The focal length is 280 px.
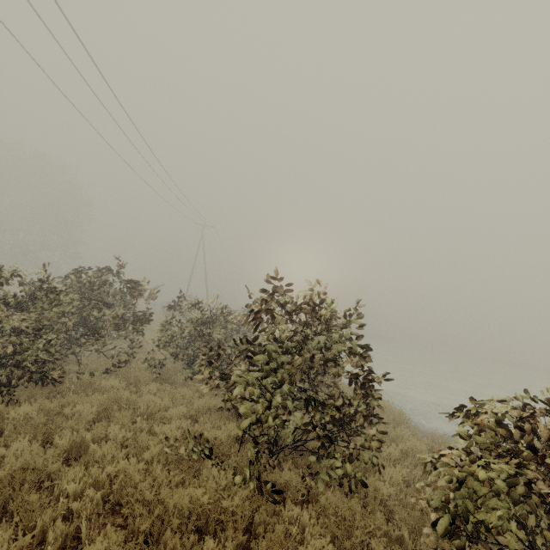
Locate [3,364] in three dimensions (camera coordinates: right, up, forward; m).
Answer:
(-5.90, -1.95, 5.98)

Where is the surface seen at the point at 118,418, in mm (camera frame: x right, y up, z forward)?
(-3230, -2947, 5664)

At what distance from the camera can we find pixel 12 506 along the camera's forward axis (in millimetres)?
3656

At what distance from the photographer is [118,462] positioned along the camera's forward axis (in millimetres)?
4762

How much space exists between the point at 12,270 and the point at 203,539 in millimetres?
6797

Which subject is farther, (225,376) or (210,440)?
(210,440)

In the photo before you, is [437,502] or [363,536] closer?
[437,502]

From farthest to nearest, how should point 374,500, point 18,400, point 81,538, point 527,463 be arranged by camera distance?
point 18,400 → point 374,500 → point 81,538 → point 527,463

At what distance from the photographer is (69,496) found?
3.94 meters

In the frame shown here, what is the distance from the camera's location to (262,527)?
3.95 meters

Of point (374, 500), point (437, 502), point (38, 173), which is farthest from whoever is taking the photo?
point (38, 173)

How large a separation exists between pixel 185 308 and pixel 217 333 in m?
1.51

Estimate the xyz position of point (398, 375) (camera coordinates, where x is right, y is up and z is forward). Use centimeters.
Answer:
(963, -782, 2147)

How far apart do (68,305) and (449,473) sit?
8171mm

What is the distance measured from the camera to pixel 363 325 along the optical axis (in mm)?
4453

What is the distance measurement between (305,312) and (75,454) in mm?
4966

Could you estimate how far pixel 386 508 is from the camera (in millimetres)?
4793

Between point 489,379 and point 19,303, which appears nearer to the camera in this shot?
point 19,303

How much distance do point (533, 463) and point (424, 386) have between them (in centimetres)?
1814

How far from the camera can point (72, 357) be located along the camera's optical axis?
991 centimetres
